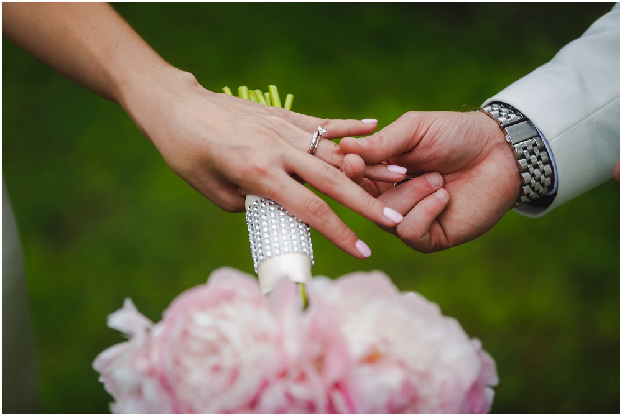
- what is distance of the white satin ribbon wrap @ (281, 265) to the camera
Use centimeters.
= 33.0
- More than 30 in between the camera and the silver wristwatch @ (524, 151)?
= No
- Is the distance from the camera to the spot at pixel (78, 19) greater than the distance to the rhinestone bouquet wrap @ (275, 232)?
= Yes
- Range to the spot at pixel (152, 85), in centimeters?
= 40.5
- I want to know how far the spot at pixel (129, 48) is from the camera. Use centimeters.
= 42.2
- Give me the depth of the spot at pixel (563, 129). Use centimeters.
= 40.6
